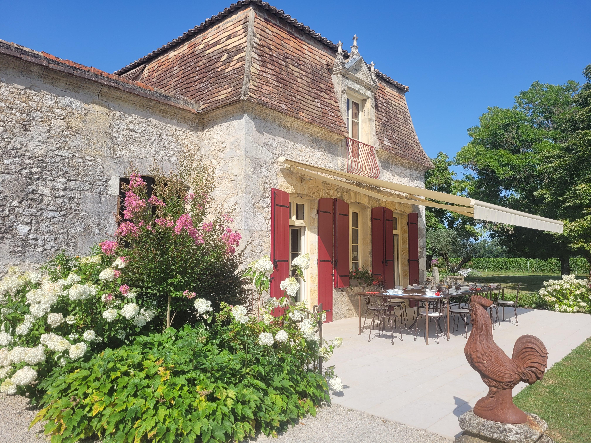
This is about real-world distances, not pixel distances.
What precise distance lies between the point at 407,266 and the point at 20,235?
27.9 feet

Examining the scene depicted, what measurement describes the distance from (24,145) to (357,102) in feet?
22.0

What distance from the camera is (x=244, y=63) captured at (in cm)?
685

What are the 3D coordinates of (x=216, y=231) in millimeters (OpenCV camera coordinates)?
(-908, 116, 4586)

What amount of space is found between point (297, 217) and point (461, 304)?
4.08 m

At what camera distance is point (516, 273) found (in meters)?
30.2

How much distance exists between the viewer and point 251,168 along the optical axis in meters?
6.66

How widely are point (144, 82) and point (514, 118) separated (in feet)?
70.6

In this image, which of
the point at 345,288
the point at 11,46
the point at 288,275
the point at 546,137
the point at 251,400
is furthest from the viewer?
the point at 546,137

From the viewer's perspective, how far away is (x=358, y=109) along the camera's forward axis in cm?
938

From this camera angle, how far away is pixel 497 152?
21625 mm

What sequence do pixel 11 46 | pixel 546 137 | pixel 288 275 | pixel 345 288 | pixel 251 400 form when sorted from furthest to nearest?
pixel 546 137 → pixel 345 288 → pixel 288 275 → pixel 11 46 → pixel 251 400

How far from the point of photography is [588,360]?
17.6 ft

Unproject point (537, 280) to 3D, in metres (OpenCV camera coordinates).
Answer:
(13.82, 3.37, 22.91)

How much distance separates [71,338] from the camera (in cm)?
329

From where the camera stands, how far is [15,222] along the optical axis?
5.12m

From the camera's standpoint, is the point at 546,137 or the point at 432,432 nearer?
the point at 432,432

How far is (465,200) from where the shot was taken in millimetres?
5703

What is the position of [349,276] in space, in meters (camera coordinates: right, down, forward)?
(1.19, 1.20, 8.73)

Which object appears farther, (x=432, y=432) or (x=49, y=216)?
(x=49, y=216)

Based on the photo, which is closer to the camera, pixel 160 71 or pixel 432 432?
pixel 432 432

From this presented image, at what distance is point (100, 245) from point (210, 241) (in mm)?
1186

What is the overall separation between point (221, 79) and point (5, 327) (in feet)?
16.8
